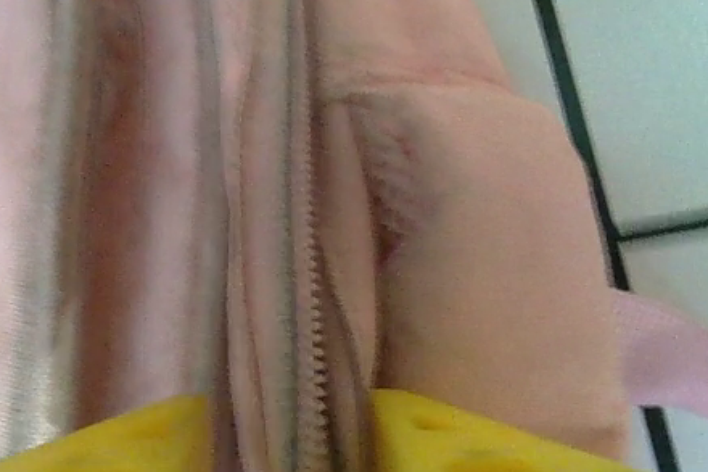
Q1. please estimate depth for the bag at (x=137, y=116)
I need it in centimetres. Round it. Leave out the unit.
A1. 12

Q2. which way to nudge the arm for the pink strap at (x=678, y=363), left or right
A2. right

Q3. Tell me the horizontal and vertical moves to align the end effector with the bag at (x=137, y=116). I need it in centimetres. Round it.
A3. left 3, up 3

Q4. The pink strap at (x=678, y=363): still ahead of the fingertips after they advance 5 cm in the direction they face?
A4. nope

